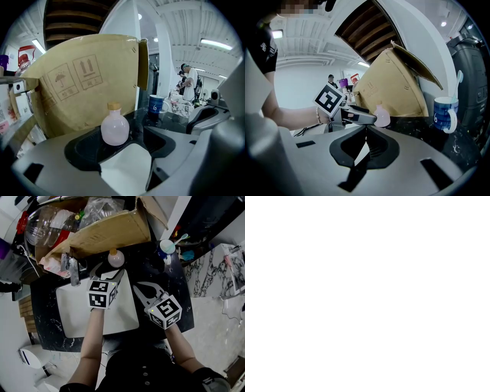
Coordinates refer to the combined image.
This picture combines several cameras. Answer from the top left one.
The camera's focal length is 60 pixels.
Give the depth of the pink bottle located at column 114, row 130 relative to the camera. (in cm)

11.8cm

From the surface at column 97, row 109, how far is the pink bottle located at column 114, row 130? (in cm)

8.1cm

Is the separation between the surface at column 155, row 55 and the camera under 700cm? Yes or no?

yes

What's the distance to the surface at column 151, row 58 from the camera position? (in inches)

148.7in

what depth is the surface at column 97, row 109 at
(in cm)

16.4cm

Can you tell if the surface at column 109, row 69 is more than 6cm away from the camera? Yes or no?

yes

